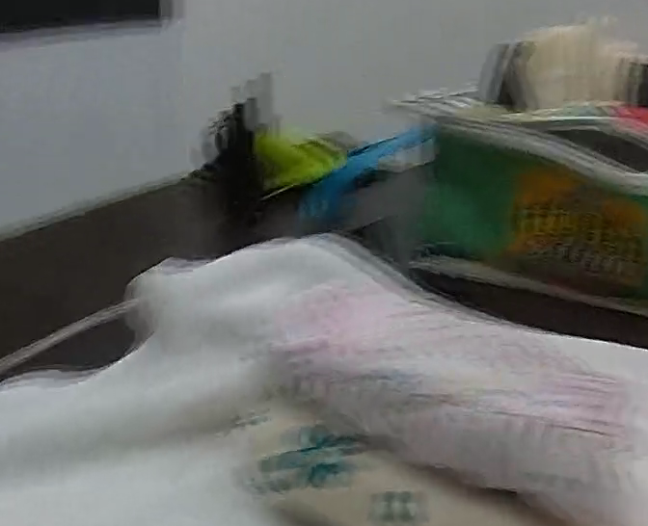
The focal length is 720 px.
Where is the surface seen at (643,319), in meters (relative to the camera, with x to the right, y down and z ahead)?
(0.280, 0.037, 0.585)

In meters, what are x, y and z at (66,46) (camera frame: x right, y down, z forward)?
(-0.800, -0.733, 2.175)

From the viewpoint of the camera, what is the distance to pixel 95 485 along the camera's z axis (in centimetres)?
33.4

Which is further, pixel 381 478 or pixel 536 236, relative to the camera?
pixel 536 236

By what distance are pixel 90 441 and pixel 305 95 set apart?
2.698m

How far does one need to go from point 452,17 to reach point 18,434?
249.2 cm

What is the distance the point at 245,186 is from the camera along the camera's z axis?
769 mm

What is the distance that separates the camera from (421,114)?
65.6 centimetres

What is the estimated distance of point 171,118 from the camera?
8.547 ft

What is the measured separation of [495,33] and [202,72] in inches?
42.69

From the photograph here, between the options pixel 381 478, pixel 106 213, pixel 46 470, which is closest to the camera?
pixel 381 478

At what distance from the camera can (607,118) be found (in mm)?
584

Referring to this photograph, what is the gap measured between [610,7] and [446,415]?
238.5 centimetres

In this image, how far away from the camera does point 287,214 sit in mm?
792

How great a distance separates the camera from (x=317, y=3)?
110.09 inches

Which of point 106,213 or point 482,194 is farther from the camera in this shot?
point 106,213

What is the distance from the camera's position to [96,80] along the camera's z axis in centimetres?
230.4
